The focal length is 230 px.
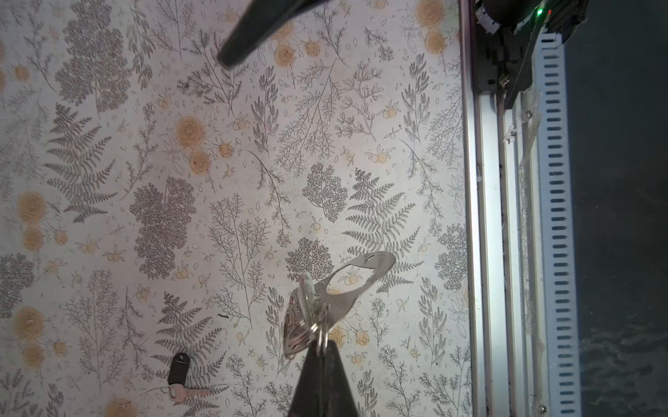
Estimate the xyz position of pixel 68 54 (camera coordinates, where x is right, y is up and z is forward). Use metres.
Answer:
(-0.355, 0.216, 0.325)

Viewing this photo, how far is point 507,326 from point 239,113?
1.461ft

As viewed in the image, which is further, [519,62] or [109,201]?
[109,201]

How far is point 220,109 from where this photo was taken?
31.8 centimetres

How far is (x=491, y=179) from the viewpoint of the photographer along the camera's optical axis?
308 millimetres

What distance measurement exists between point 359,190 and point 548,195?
0.247 metres

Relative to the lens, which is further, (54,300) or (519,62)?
(54,300)

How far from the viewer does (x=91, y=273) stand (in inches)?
12.53

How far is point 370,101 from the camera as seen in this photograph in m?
0.314

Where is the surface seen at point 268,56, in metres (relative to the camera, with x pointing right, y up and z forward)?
(-0.076, 0.208, 0.318)

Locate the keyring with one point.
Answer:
(364,276)

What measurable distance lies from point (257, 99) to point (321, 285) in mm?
250

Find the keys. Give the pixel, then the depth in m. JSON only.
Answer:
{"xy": [178, 370], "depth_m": 0.307}

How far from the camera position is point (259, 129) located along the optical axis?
0.317 metres

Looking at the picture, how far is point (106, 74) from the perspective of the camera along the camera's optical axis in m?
0.323

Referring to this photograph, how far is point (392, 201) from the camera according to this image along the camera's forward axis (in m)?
0.311

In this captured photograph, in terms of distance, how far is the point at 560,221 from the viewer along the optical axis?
11.98 inches

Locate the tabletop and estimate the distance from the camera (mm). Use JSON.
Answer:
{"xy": [361, 108], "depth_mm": 314}

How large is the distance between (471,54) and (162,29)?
16.59 inches
